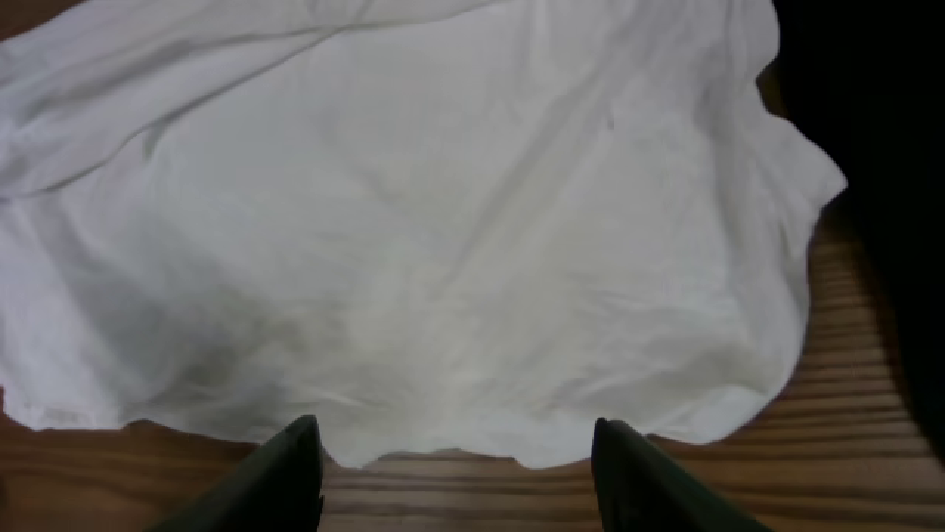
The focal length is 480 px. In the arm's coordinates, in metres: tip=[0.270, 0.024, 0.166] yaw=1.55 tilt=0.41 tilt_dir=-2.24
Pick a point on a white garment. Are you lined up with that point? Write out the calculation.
White garment: pixel (421, 220)
Spot straight below the gripper: (576, 272)
Error right in the image ≈ -0.093 m
Error up in the image ≈ 0.024 m
Image right, in the arm's axes = (cos(yaw), sin(yaw)) = (cos(1.55), sin(1.55)) = (0.021, 1.000)
Image up, in the arm's axes = (-sin(yaw), cos(yaw)) = (-1.000, 0.021)
Move = error right × image right + error up × image up = -0.093 × (0.021, 1.000) + 0.024 × (-1.000, 0.021) = (-0.026, -0.092) m
Goal = tip + move = (0.270, 0.024) + (-0.026, -0.092) = (0.244, -0.068) m
Distance to move = √((-0.026)² + (-0.092)²) = 0.096 m
Lined up (within 0.02 m)? 0.096 ≥ 0.02, so no
